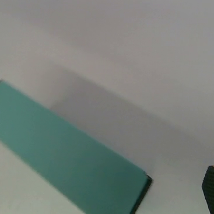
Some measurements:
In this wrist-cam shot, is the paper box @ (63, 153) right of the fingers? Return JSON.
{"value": false}
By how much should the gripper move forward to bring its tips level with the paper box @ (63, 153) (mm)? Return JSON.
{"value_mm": 61}
